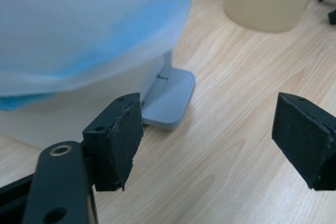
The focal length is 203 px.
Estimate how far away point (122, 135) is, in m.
0.079
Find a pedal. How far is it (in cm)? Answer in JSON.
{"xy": [169, 95], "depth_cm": 19.5}
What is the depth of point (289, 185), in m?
0.186
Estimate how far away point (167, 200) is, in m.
0.173
